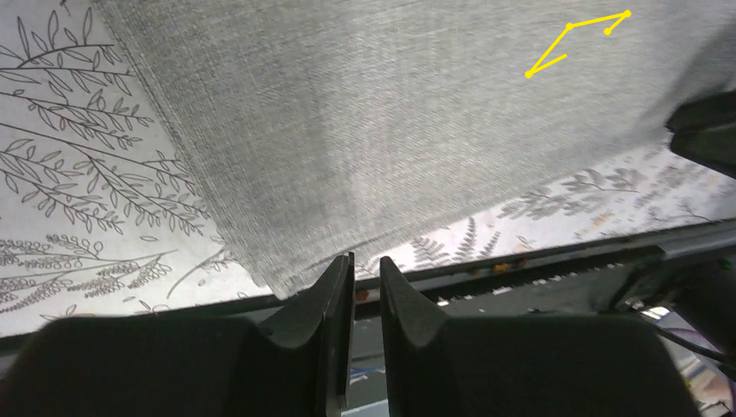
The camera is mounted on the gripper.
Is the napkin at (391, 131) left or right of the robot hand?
right

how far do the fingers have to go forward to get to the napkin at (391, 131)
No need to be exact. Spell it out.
four centimetres

